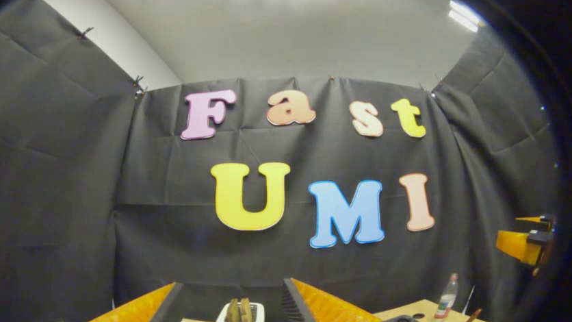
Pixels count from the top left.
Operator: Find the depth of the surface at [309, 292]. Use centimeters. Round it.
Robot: 12
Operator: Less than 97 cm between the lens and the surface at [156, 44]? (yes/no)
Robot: No
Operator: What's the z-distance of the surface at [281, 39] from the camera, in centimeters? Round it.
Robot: 216
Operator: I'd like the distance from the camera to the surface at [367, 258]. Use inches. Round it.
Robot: 31
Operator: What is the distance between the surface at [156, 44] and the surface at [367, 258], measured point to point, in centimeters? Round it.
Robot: 310
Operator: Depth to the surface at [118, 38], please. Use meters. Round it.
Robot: 1.42
